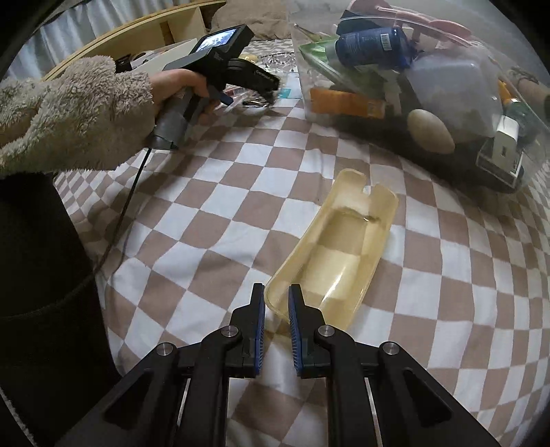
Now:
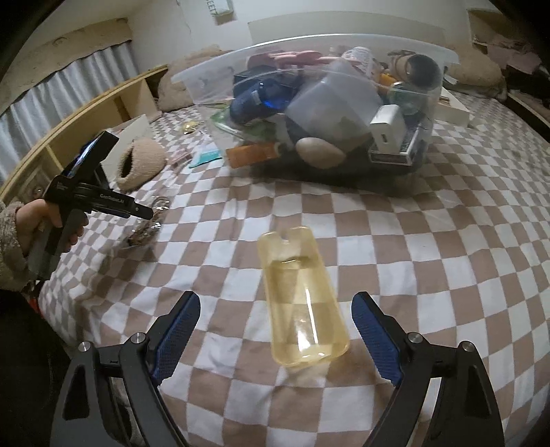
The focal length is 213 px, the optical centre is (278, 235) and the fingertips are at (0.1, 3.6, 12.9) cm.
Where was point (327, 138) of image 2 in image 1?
[443, 121]
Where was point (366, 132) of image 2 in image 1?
[487, 136]
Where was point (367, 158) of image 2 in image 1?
[473, 159]
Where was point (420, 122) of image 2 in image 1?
[525, 148]
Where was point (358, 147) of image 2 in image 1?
[461, 142]
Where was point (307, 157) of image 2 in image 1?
[416, 132]
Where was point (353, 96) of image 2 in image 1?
[491, 93]
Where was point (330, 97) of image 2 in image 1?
[471, 82]
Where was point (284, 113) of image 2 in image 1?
[401, 74]
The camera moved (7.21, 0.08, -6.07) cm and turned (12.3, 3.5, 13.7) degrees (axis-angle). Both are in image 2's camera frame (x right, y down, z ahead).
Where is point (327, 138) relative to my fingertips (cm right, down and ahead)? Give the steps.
Match in image 1: (443, 121)
Lens distortion: too large to triangulate
Depth ≈ 23.6 cm
Right of the camera ≈ 6.0 cm
Down from the camera ≈ -11.8 cm
Offset = (right, down, depth) - fingertips = (6.0, -11.8, 23.6) - (0.1, 3.6, 12.9) = (5.9, -15.4, 10.7) cm
Would the fingertips close on that exact spot? no
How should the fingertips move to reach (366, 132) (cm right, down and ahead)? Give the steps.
Match in image 1: (487, 136)
Lens distortion: too large to triangulate
Depth ≈ 20.7 cm
Right of the camera ≈ 10.0 cm
Down from the camera ≈ -11.6 cm
Offset = (right, down, depth) - fingertips = (10.0, -11.6, 20.7) - (0.1, 3.6, 12.9) = (9.9, -15.2, 7.8) cm
Would the fingertips close on that exact spot? no
